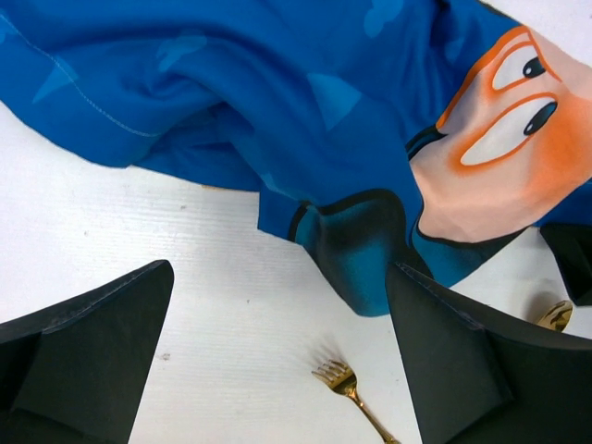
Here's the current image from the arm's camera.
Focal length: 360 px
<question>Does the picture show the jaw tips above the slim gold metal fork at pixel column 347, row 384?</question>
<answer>Yes.</answer>
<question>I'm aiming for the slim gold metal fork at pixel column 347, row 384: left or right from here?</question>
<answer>Right for the slim gold metal fork at pixel column 347, row 384.</answer>
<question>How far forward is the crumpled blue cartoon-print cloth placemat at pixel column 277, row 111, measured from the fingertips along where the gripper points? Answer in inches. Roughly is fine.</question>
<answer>The crumpled blue cartoon-print cloth placemat at pixel column 277, row 111: 3 in.</answer>
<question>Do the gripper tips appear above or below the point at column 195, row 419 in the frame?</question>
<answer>The gripper tips appear above the point at column 195, row 419 in the frame.</answer>
